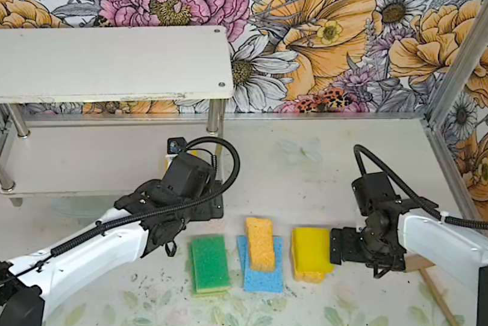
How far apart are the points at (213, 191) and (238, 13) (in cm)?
46.2
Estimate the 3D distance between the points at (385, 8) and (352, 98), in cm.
27.4
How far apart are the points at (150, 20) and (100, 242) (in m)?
0.664
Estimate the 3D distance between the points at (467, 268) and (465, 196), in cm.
69.5
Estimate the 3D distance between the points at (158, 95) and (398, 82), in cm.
73.2
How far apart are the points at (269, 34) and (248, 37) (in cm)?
5.1
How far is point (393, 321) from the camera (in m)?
0.881
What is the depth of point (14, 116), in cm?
105.9
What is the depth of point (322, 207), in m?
1.067
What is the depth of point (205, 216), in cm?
80.1
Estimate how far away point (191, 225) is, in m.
1.035
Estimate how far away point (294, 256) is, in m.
0.939
